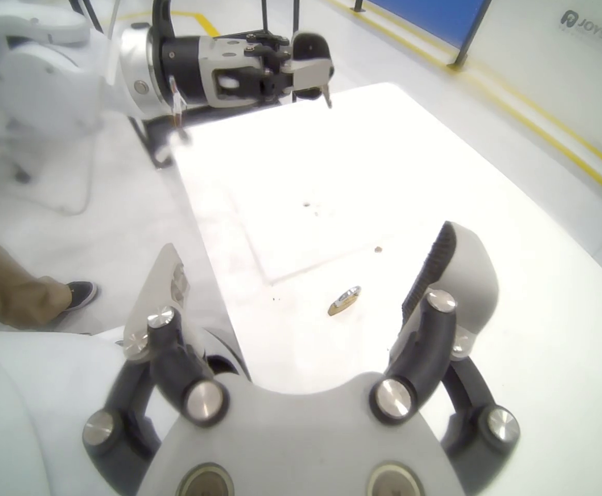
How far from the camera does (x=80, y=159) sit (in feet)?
3.891

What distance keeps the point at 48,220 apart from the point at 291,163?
47.08 inches

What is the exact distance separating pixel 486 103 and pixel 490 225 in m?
1.909

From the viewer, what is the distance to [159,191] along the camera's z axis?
43.95 inches

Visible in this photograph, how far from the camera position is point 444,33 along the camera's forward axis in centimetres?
191.5

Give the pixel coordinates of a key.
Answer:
[326,96]

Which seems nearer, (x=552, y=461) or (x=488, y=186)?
(x=552, y=461)

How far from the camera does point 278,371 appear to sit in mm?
309

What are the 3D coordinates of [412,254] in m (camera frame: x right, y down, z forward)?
(0.176, 0.011, 0.389)

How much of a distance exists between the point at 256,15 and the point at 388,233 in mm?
2725

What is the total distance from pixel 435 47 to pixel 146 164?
8.449 ft

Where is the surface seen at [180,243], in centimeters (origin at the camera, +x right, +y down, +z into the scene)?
(-48.5, -1.7, 101.0)

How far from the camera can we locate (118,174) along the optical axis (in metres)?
1.145

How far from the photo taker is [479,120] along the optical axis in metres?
1.567

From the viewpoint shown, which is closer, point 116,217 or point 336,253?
point 336,253

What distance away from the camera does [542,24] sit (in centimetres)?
132.2

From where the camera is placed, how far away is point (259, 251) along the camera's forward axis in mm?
380
